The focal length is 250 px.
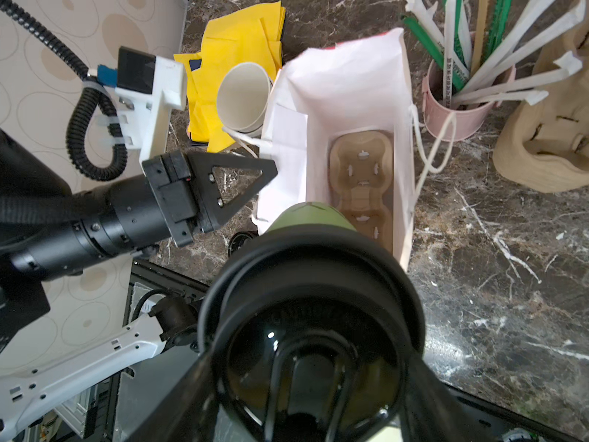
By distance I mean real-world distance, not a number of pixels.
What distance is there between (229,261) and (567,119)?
422mm

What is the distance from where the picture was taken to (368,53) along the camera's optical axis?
0.225 meters

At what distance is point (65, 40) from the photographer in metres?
0.540

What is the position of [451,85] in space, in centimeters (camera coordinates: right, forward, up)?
(20.8, 31.5, 16.7)

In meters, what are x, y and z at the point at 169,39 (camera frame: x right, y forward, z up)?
(-0.355, 0.724, 0.482)

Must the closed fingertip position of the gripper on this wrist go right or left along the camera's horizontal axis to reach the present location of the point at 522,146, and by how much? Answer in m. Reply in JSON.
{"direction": "right", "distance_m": 0.254}

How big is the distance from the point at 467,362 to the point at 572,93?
368mm

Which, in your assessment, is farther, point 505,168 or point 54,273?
point 505,168

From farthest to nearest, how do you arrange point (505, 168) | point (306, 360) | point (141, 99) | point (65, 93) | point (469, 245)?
1. point (65, 93)
2. point (469, 245)
3. point (505, 168)
4. point (141, 99)
5. point (306, 360)

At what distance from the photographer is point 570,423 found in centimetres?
32.4

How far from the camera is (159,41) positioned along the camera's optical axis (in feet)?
2.297

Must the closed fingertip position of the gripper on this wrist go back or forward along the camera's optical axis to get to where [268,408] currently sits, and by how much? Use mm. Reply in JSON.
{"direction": "back", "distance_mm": 19}

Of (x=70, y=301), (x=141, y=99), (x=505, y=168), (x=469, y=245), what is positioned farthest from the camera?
(x=70, y=301)

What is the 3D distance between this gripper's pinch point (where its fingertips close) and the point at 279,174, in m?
0.192

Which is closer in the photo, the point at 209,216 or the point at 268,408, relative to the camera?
the point at 268,408

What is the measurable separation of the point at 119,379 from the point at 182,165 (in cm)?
84.9

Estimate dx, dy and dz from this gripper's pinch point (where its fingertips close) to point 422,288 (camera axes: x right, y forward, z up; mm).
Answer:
(213, 317, -57)

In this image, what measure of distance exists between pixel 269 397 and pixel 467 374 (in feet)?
1.485

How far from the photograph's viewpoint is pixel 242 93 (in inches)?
15.01

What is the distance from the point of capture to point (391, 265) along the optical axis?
7.9 centimetres

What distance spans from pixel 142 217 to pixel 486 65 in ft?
1.329

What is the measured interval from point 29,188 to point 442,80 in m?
0.432

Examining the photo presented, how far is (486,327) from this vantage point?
37.0 cm

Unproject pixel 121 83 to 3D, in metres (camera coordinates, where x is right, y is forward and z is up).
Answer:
(-0.130, 0.194, 0.097)

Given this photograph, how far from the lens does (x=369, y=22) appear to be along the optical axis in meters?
0.464

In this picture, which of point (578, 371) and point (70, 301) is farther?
point (70, 301)

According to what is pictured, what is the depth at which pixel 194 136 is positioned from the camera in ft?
1.837
